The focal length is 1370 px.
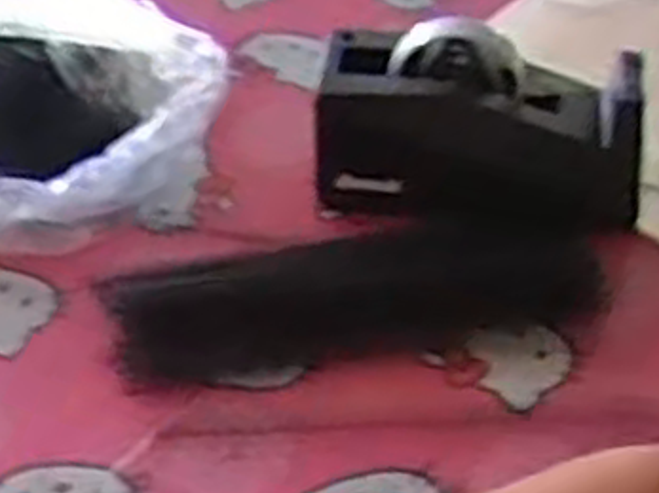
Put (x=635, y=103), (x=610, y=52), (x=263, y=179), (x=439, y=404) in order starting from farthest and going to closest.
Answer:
1. (x=610, y=52)
2. (x=263, y=179)
3. (x=635, y=103)
4. (x=439, y=404)

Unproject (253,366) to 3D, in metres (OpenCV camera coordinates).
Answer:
(-0.042, 0.067, 0.764)

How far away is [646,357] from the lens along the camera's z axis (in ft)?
2.530

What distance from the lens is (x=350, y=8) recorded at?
3.575 feet

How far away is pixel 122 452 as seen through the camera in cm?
72.0

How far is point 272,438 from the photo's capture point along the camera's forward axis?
726 mm

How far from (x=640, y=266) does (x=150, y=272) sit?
289 millimetres

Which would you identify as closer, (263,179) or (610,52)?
(263,179)

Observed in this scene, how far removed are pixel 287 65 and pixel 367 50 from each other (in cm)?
17.6

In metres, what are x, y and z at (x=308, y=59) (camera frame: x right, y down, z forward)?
(-0.015, -0.137, 1.003)

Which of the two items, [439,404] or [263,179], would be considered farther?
[263,179]

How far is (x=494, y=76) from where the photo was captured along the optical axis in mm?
812

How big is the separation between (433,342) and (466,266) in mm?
49

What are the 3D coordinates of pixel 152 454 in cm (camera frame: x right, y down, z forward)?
(-9.3, 11.0, 72.1)

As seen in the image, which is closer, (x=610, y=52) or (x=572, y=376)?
(x=572, y=376)

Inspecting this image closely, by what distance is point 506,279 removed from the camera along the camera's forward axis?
791mm

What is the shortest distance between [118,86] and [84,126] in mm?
42

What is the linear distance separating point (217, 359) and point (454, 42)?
0.231 m

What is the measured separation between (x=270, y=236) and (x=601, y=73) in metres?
0.322

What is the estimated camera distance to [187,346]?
0.768 metres

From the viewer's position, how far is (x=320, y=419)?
2.406 feet

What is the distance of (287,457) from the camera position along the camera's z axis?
0.716 meters

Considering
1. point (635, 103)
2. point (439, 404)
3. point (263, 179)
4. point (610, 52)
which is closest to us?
point (439, 404)
